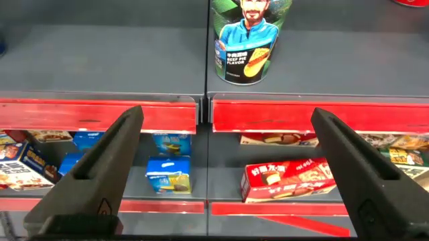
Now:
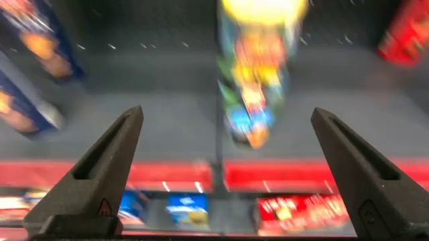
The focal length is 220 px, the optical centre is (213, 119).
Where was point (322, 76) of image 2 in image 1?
[328, 16]
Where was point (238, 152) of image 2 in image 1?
[231, 89]
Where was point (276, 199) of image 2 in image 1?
[266, 164]
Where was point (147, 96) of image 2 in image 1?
[120, 29]
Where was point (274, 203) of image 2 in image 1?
[263, 167]
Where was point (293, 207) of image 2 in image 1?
[283, 170]
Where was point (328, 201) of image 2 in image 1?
[320, 165]
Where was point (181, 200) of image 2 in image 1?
[163, 165]
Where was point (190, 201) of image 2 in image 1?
[172, 166]
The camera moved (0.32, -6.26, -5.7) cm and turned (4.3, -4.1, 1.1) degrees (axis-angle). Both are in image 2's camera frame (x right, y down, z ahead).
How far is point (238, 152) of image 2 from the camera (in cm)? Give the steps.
Same point in image 1: (231, 89)
Lens distortion: small
With the camera's turn undone = (231, 89) rotated by (-4.3, 4.1, -1.1) degrees = (246, 105)
Shift in y = 105 - 152 = -47 px
Pixels from centre = 105 - 119 = -14 px
Depth = (focal length · move down - pixels from centre · move ahead) / shift = (220 · (-6.26) - (-14) · (-5.7)) / (-47) = (-1377.2 - 79.8) / (-47) = -1457 / (-47) = 31.0 cm
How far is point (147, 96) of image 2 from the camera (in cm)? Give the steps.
Same point in image 1: (120, 29)
Lens distortion: small
With the camera's turn undone = (120, 29) rotated by (-4.3, 4.1, -1.1) degrees = (139, 51)
Shift in y = 51 - 96 = -45 px
Pixels from centre = 51 - 119 = -68 px
Depth = (focal length · move down - pixels from centre · move ahead) / shift = (220 · (-6.26) - (-68) · (-5.7)) / (-45) = (-1377.2 - 387.6) / (-45) = -1764.8 / (-45) = 39.2 cm
